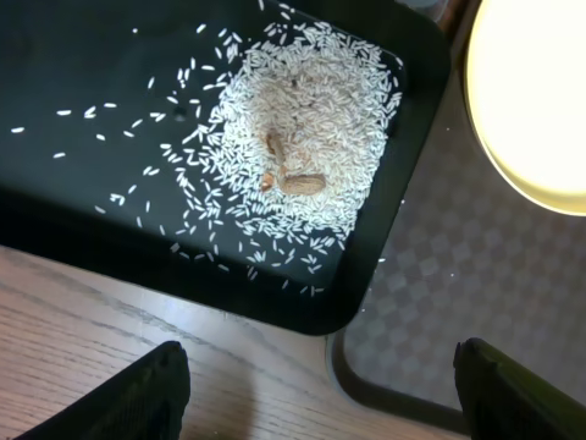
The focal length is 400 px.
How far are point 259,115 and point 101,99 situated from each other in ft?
0.29

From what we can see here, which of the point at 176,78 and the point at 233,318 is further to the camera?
the point at 233,318

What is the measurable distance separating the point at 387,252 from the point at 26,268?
22.6cm

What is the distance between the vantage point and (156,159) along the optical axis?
242 mm

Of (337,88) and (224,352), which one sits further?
(224,352)

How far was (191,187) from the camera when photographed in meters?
0.25

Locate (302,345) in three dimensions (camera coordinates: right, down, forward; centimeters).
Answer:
(0.7, 8.6, 27.2)

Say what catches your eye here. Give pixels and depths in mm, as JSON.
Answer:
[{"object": "black tray", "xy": [48, 159], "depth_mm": 238}]

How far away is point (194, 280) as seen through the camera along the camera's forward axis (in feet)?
0.80

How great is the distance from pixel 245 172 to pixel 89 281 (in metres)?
0.12

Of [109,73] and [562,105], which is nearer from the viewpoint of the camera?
[109,73]

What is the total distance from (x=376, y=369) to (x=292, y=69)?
0.21 meters

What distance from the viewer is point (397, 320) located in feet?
0.89

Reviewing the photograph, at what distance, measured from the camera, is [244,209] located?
251 millimetres

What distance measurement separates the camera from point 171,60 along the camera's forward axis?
23.4 cm

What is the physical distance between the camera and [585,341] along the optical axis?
11.34 inches

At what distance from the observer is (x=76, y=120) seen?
9.26 inches

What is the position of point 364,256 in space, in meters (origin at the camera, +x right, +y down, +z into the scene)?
(0.045, 0.023, 0.248)
